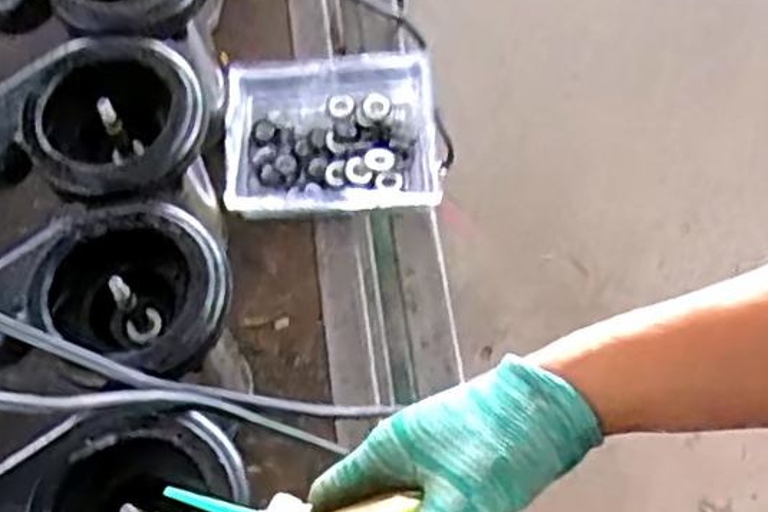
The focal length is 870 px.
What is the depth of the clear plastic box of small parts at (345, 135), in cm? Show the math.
Edges: (223, 137), (437, 137)
Actual size ≈ 18.1 cm
Apparent size = 437 - 223 = 214 px
Depth = focal length * actual size / apparent size = 870 * 18.1 / 214 = 73.6 cm
